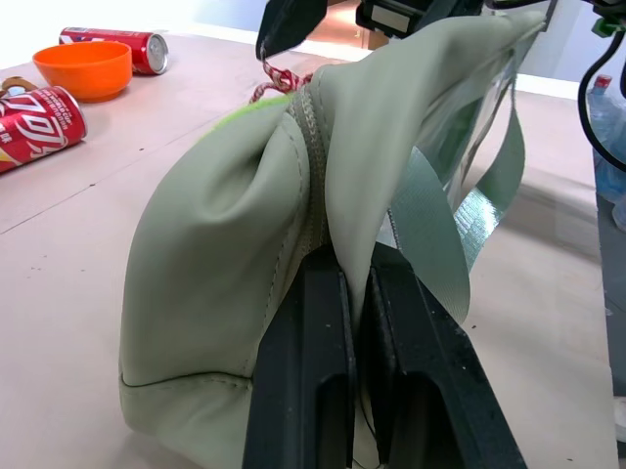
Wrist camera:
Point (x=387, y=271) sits 7.3 cm from the camera.
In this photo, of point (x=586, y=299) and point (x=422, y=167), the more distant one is point (x=586, y=299).
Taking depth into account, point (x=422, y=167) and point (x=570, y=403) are 16.4 cm apart.
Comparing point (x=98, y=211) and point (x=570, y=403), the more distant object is point (x=98, y=211).
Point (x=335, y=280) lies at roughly 7.1 cm from the camera.
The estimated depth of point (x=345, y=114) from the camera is 8.4 cm.
